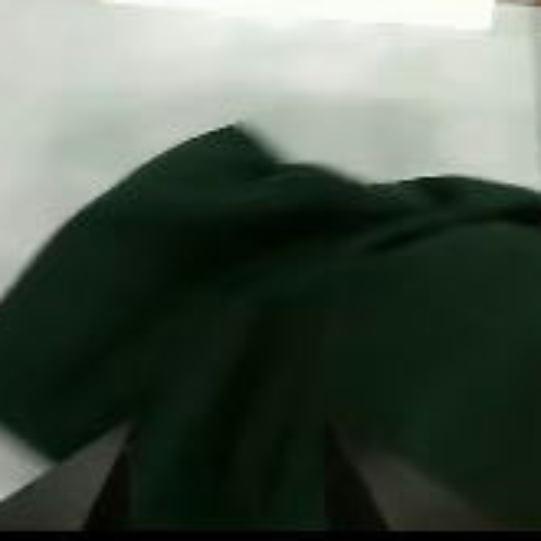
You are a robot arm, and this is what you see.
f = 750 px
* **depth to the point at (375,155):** 39.9 centimeters
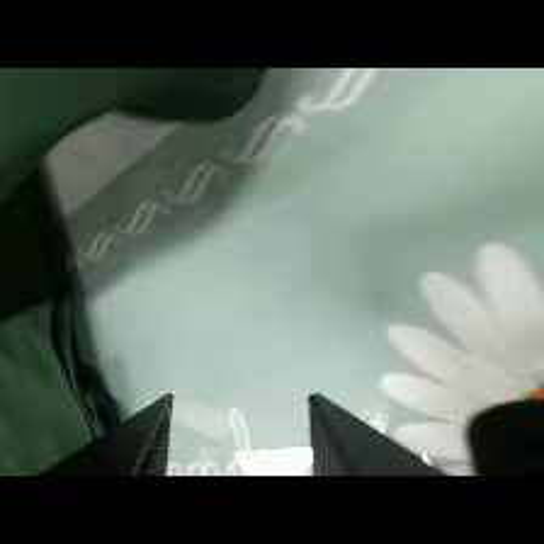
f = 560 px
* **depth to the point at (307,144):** 17.3 centimeters
